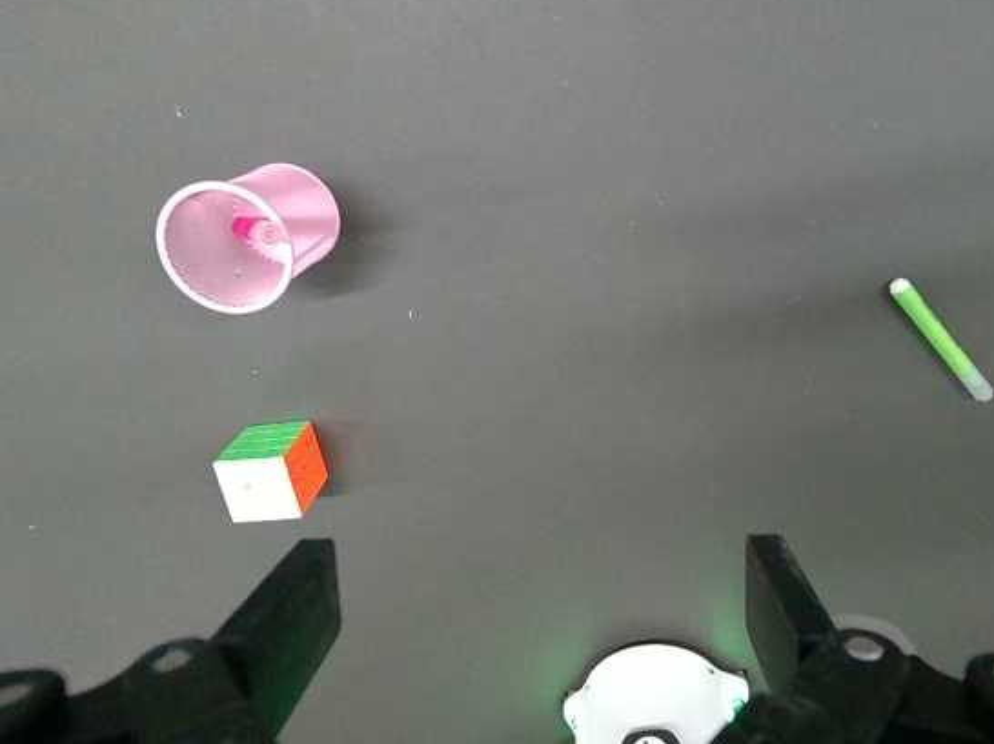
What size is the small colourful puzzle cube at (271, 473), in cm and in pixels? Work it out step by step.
Physical span ~ 8.2 cm
Opposite edges: (265, 425), (277, 521)
Span in the image = sqrt((277 - 265)**2 + (521 - 425)**2) = 97 px
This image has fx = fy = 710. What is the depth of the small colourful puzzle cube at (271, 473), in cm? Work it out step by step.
Depth = focal length * physical span / span in the image = 710 * 8.2 / 97 = 60.0 cm
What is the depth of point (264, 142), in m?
0.53
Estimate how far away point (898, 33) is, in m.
0.48
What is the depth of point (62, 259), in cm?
56.7
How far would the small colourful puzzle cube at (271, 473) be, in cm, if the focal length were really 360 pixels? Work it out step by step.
Depth = focal length * physical span / span in the image = 360 * 8.2 / 97 = 30.4 cm
